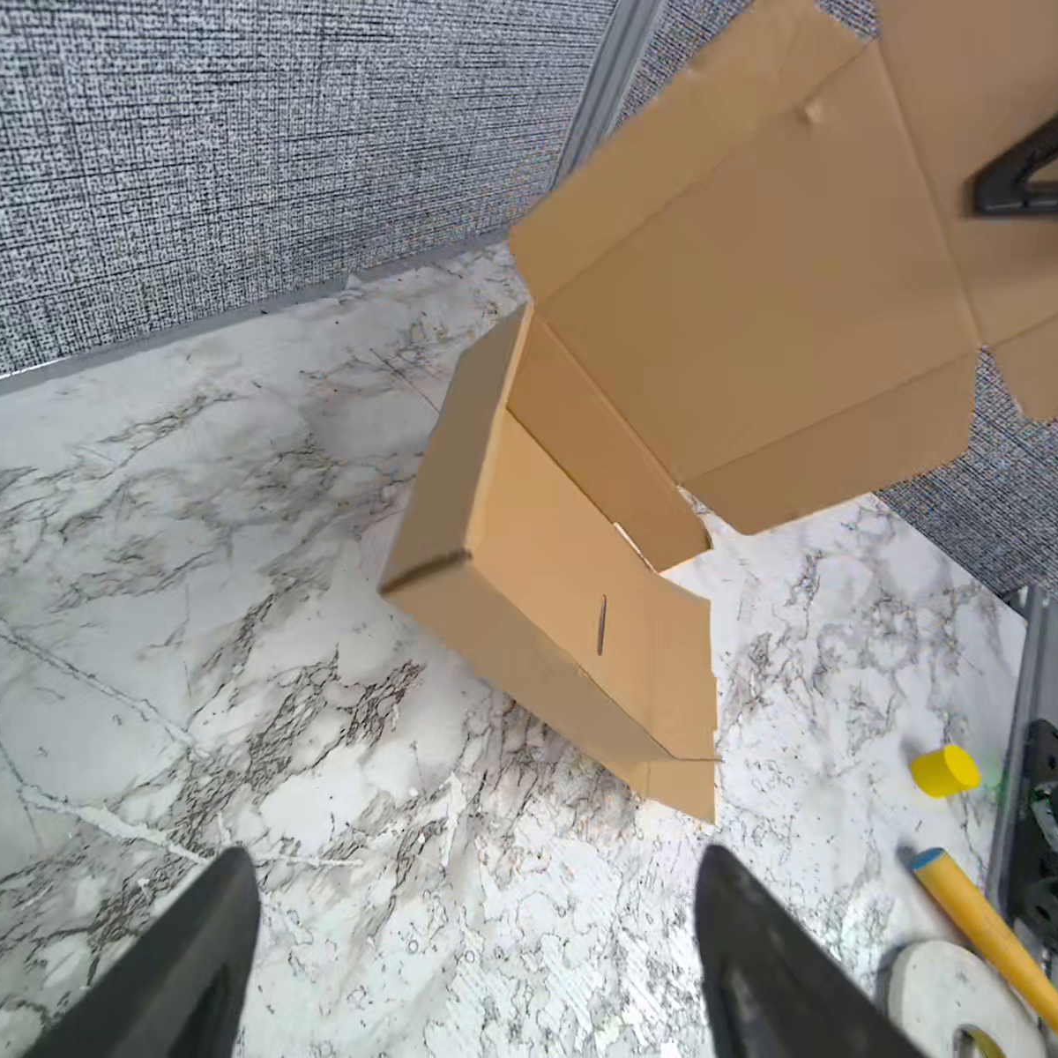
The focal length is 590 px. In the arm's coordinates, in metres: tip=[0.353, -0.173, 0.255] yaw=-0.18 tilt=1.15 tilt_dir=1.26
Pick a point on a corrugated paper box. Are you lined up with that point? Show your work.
Corrugated paper box: at (772, 284)
Where the gripper would land if lowered straight down: (314, 991)
Error right in the picture ~ 0.142 m
Error up in the picture ~ 0.229 m
Picture right, in the arm's axes = (cos(yaw), sin(yaw)) = (cos(-0.18), sin(-0.18)) = (0.984, -0.179)
Picture up, in the arm's axes = (-sin(yaw), cos(yaw)) = (0.179, 0.984)
Move = error right * picture right + error up * picture up = 0.142 * (0.984, -0.179) + 0.229 * (0.179, 0.984) = (0.181, 0.200) m
Goal = tip + move = (0.353, -0.173) + (0.181, 0.200) = (0.534, 0.027) m
Length of the move = sqrt(0.181**2 + 0.200**2) = 0.270 m
Lined up (within 0.02 m)? 0.270 >= 0.02, so no
